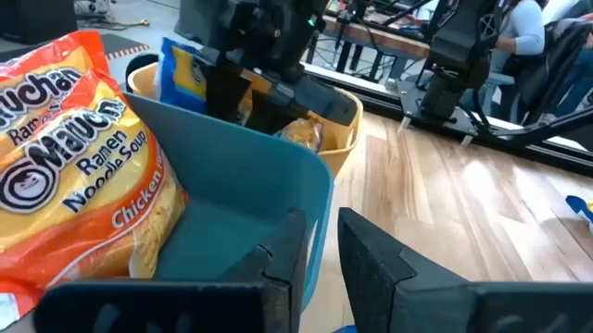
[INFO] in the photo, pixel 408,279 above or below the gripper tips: below
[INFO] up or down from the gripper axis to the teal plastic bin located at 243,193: down
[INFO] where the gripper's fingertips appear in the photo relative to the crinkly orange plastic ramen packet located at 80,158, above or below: below
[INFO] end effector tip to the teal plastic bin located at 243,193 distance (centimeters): 14
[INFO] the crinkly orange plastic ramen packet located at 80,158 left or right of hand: left
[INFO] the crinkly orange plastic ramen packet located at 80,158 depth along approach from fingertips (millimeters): 42
